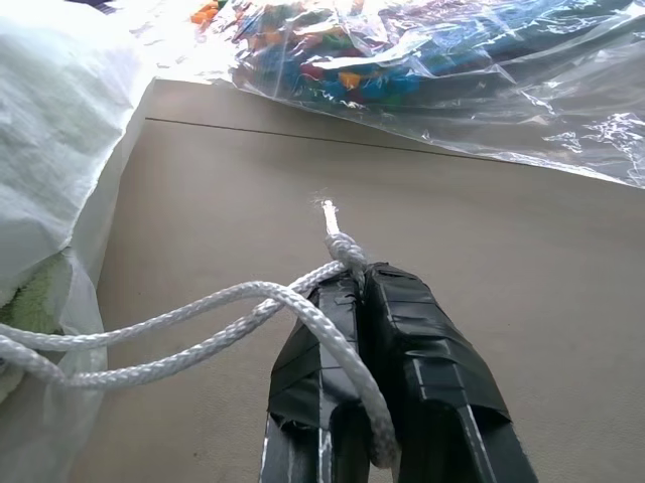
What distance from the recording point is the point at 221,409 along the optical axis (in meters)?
0.132

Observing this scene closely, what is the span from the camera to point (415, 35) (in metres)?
0.214

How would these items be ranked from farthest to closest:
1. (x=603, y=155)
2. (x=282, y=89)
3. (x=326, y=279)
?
1. (x=282, y=89)
2. (x=603, y=155)
3. (x=326, y=279)

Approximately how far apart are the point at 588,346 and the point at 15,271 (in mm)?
175

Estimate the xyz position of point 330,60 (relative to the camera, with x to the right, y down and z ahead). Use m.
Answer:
(0.007, -0.099, 0.217)

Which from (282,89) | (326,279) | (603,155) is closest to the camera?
(326,279)

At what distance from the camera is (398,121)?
211 mm

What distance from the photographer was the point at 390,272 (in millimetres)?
83

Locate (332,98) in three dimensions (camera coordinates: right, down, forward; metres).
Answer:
(0.008, -0.080, 0.221)

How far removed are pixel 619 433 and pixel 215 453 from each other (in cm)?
12.0

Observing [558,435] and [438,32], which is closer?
[558,435]

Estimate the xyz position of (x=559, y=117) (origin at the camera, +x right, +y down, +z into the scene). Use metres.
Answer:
(0.117, -0.060, 0.189)

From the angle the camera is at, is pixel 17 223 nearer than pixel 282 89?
Yes

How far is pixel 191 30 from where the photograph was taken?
1.005ft

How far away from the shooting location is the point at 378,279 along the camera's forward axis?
0.258ft

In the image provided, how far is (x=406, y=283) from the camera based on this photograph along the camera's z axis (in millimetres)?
78

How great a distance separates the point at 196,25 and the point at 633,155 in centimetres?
30.1

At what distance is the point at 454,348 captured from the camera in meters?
0.062

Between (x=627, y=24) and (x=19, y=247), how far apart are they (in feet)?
0.931

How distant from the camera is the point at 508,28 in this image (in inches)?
8.13

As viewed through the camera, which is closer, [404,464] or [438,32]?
[404,464]

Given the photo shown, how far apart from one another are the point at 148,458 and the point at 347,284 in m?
0.093

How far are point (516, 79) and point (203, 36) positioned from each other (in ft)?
0.739
